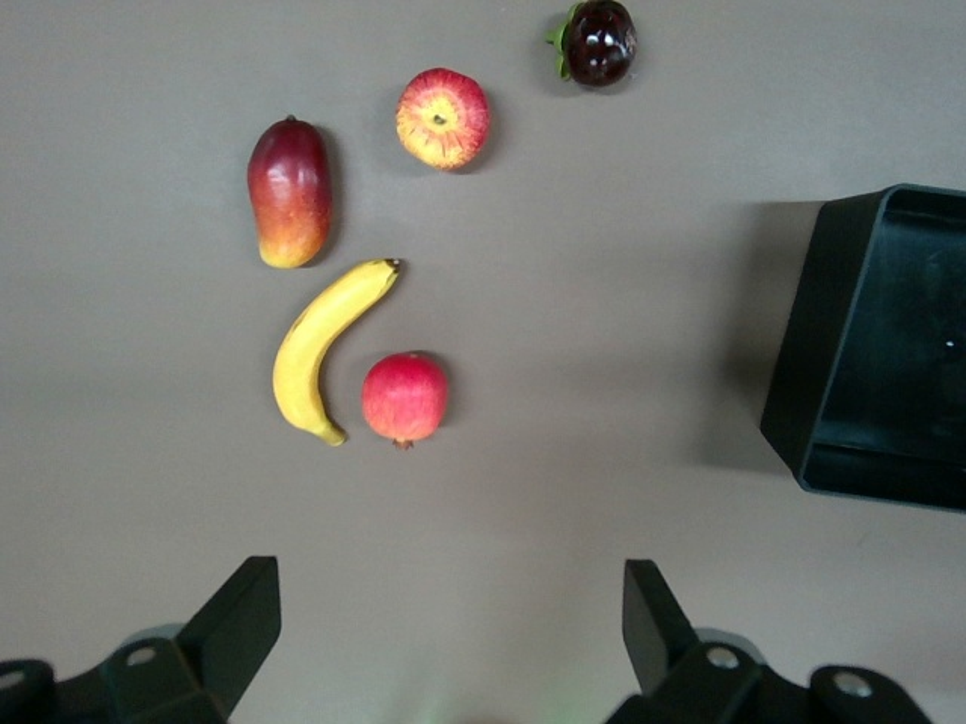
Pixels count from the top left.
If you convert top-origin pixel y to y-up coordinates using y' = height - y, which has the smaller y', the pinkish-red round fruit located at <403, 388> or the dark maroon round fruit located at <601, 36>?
the pinkish-red round fruit
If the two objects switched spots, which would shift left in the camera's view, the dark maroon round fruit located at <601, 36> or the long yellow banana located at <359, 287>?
the dark maroon round fruit
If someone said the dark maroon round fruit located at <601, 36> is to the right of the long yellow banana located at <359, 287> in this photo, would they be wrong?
no
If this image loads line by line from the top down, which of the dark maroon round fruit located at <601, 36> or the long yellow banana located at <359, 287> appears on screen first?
the dark maroon round fruit
